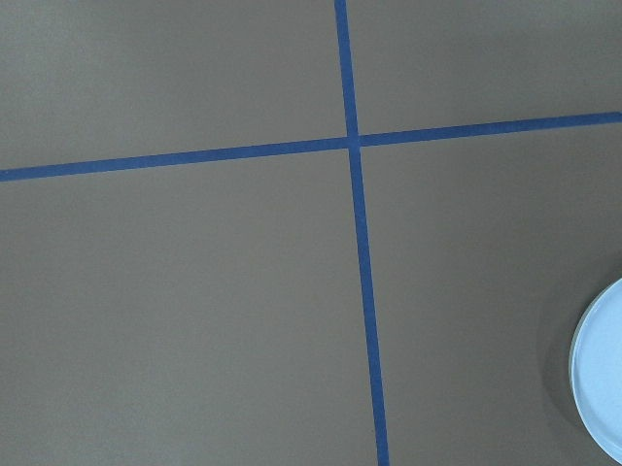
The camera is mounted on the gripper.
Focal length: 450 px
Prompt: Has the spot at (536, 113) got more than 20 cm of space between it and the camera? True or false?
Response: true

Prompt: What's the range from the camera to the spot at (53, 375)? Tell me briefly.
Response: The spot at (53, 375) sits about 40.6 cm away.

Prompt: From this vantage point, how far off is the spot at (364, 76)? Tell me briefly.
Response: Approximately 40.2 cm.

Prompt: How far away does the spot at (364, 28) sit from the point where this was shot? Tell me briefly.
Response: Around 40.1 cm.

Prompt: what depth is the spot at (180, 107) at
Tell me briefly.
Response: It's 40.3 cm away.

